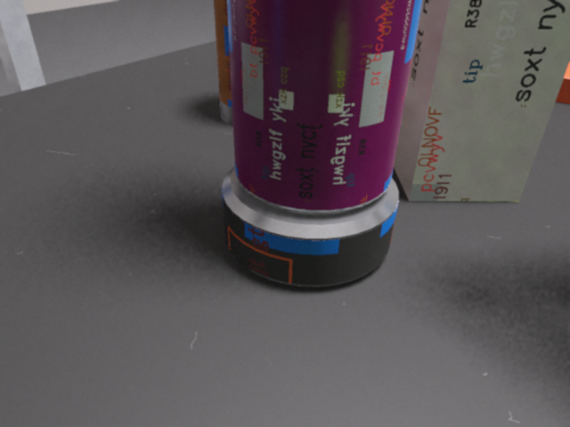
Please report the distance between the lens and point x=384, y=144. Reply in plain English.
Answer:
About 18.7 cm from the camera.
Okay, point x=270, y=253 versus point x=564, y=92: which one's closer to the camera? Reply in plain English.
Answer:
Point x=270, y=253 is the nearer one.
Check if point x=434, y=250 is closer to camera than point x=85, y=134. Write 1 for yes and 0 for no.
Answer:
1
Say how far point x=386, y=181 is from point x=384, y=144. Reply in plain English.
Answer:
It's about 2.2 cm.
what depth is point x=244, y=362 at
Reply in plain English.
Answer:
Maybe 17.7 cm.
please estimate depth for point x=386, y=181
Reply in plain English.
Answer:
About 20.3 cm from the camera.
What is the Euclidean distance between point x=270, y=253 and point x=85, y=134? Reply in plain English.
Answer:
Roughly 21.0 cm.
